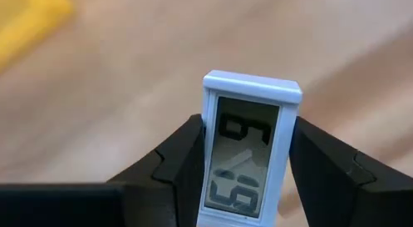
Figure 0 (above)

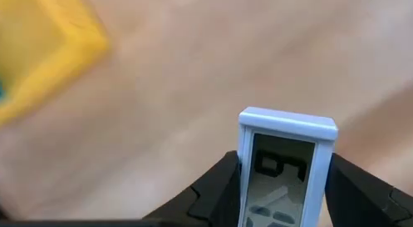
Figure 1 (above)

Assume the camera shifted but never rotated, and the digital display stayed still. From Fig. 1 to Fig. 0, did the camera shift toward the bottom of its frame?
yes
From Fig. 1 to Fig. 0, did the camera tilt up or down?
down
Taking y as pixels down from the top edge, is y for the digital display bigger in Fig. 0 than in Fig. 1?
no
